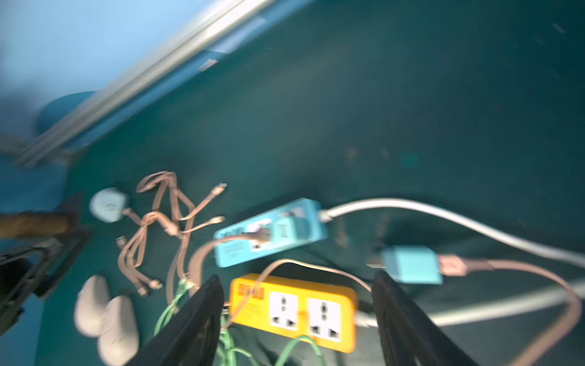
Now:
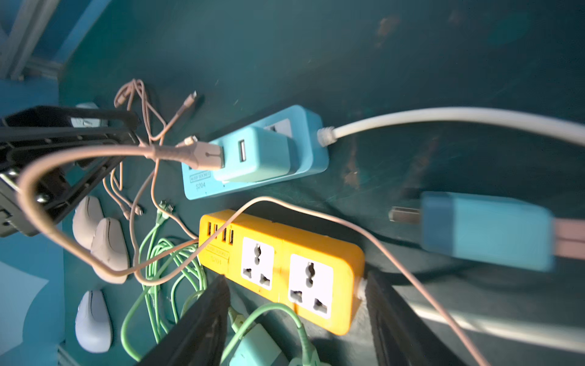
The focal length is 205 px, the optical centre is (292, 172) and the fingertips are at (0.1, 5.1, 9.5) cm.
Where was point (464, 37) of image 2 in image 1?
[390, 162]
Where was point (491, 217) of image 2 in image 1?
[414, 257]
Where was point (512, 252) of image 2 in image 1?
[425, 275]
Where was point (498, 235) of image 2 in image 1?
[419, 266]
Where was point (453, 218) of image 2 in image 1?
[398, 260]
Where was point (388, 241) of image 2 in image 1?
[370, 282]
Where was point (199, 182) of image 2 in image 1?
[232, 252]
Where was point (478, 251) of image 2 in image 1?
[412, 277]
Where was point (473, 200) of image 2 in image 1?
[406, 248]
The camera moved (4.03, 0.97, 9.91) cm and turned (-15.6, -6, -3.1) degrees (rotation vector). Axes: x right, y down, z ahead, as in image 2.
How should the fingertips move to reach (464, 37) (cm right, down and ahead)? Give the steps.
Match in image 1: (390, 162)
Lens distortion: small, but non-square pixels can throw off triangulation
Estimated depth: about 12.9 cm
Right of the camera: about 10.8 cm
Down from the camera: about -7.9 cm
Offset = (right, down, depth) - fingertips = (10.8, -7.9, 12.9) - (0.1, 5.1, 9.5) = (10.7, -13.0, 3.4) cm
If I closed now, would that point be between the fingertips? no
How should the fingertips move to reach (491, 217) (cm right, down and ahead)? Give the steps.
Match in image 1: (414, 257)
Lens distortion: small
With the camera's turn undone = (414, 257) rotated by (15.6, 6, 3.1) degrees = (431, 207)
Shift in x = 431 - 491 = -60 px
Pixels from centre = 431 - 292 = 139 px
Depth = (focal length * move right - pixels from centre * move ahead) / shift = (205 * 4.03 - 139 * 9.91) / (-60) = (826.15 - 1377.49) / (-60) = -551.34 / (-60) = 9.2 cm
Right of the camera = (x - centre x) * depth / focal length = (491 - 292) * 9.2 / 205 = 8.9 cm
Down from the camera = (y - centre y) * depth / focal length = (217 - 172) * 9.2 / 205 = 2.0 cm
Offset = (right, down, depth) - fingertips = (8.9, 2.0, 9.2) - (0.1, 5.1, 9.5) = (8.8, -3.1, -0.3) cm
If I closed now, would that point be between the fingertips? no
